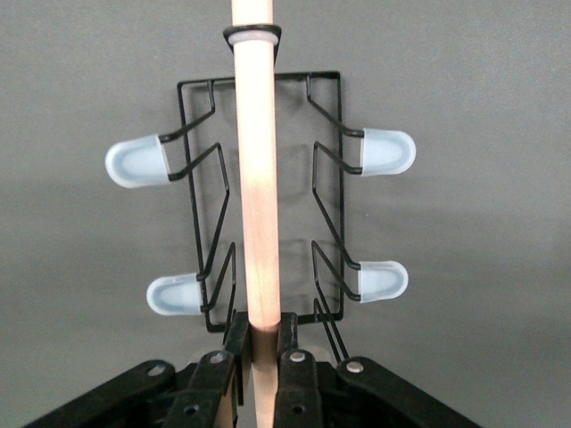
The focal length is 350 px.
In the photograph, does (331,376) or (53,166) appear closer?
(331,376)

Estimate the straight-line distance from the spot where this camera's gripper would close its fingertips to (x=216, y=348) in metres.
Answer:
0.21

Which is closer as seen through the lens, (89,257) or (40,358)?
(89,257)

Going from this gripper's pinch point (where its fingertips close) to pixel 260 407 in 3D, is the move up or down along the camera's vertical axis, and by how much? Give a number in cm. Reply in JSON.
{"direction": "down", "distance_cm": 2.1}

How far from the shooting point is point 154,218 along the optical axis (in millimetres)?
320

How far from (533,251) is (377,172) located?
27.4cm

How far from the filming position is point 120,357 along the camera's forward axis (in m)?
0.36

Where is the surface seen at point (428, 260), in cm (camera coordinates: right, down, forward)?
(13.5, 4.1, 33.1)

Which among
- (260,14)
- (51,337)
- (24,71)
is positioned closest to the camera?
(260,14)

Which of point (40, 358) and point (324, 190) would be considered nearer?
point (324, 190)

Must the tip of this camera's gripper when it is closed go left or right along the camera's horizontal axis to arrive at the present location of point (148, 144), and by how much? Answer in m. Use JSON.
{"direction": "left", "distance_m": 0.044}

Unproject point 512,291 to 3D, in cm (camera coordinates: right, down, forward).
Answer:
(22.2, 7.3, 34.0)

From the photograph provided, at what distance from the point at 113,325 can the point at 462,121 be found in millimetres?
385

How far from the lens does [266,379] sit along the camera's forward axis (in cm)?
14.6

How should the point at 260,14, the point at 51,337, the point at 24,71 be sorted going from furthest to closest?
the point at 51,337 > the point at 24,71 > the point at 260,14

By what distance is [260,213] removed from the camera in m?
0.13

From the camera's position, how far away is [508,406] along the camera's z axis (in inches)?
14.77

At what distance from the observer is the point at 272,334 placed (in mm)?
143

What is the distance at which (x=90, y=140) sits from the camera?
0.30 metres

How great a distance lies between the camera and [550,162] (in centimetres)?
30.7

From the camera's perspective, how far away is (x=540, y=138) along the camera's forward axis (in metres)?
0.30

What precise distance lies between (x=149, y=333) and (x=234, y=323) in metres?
0.24

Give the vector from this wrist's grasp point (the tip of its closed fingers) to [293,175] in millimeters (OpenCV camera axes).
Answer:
(15, -100, 144)

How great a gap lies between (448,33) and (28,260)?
16.93 inches

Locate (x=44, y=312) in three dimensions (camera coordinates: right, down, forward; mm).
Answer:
(-246, 95, 345)

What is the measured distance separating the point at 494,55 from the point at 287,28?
0.17 meters

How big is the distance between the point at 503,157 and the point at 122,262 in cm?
36.6
